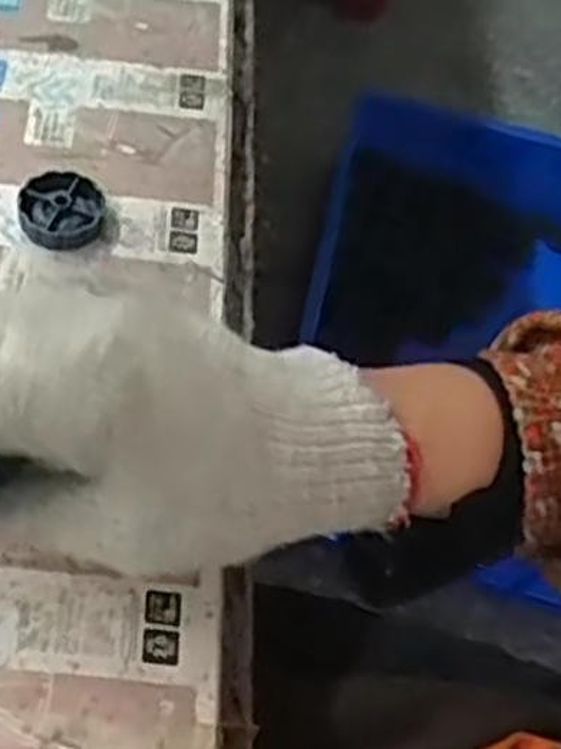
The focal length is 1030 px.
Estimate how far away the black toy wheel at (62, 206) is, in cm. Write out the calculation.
Endpoints: (17, 210), (107, 210)
Actual size ≈ 4.1 cm
Apparent size = 107 − 17 = 90 px
Distance = focal length × actual size ÷ apparent size = 1030 × 4.1 ÷ 90 = 46.9 cm
